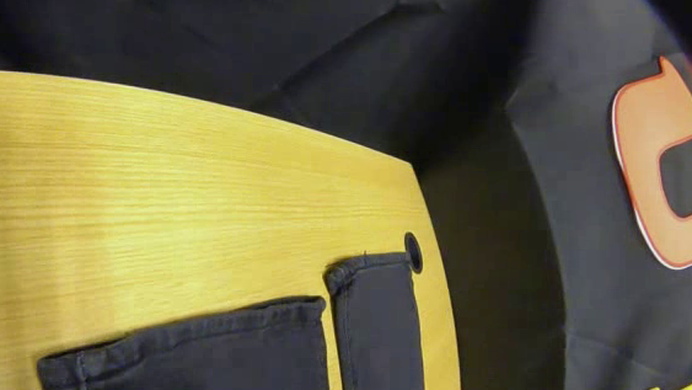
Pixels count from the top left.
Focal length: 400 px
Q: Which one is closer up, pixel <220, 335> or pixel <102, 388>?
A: pixel <102, 388>
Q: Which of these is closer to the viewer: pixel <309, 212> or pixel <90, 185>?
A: pixel <90, 185>
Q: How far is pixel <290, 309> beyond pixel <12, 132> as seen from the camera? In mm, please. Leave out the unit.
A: 123
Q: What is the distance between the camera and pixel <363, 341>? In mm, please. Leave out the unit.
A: 334
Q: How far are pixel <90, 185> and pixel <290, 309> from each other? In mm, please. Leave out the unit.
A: 159
